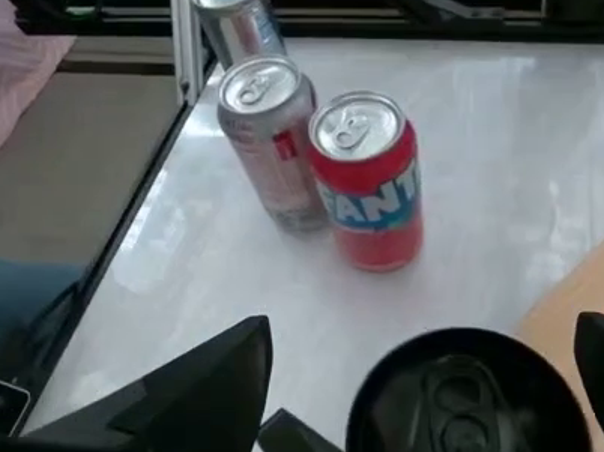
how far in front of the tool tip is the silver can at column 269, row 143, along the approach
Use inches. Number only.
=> 8.3
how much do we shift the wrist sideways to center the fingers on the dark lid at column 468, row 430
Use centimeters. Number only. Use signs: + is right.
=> +1.1
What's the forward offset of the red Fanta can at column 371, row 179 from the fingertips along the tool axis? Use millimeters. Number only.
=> 169
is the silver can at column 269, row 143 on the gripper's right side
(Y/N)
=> N.
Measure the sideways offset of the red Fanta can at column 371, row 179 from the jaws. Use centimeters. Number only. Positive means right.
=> -1.3
